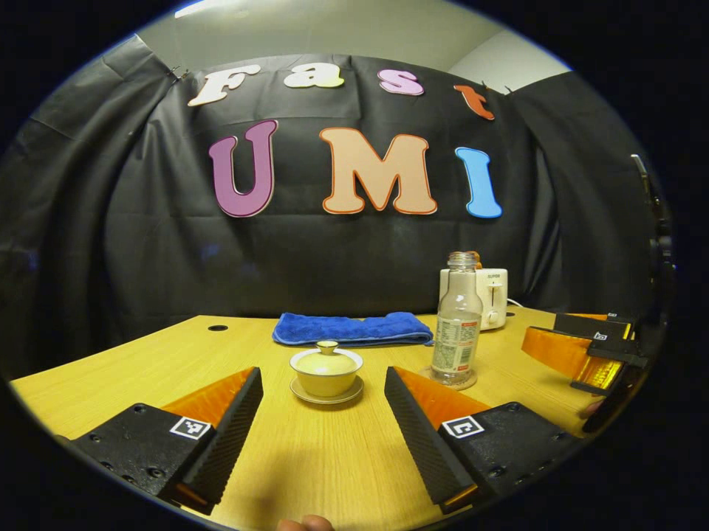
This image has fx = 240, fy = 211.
Depth estimate for pixel (242, 425), please.
81 millimeters.
If I'm looking through this camera, how far away is the light wooden table seen at (161, 361)?
259 millimeters.
What's the camera depth reading for the folded blue towel seen at (353, 329)?
426 millimeters.
Which one is closer to the lens, pixel (298, 130) or the lidded cream ceramic teacup seen at (326, 372), in this image?
The lidded cream ceramic teacup seen at (326, 372).
The light wooden table seen at (161, 361) from the folded blue towel seen at (353, 329), distance?
356 millimeters.
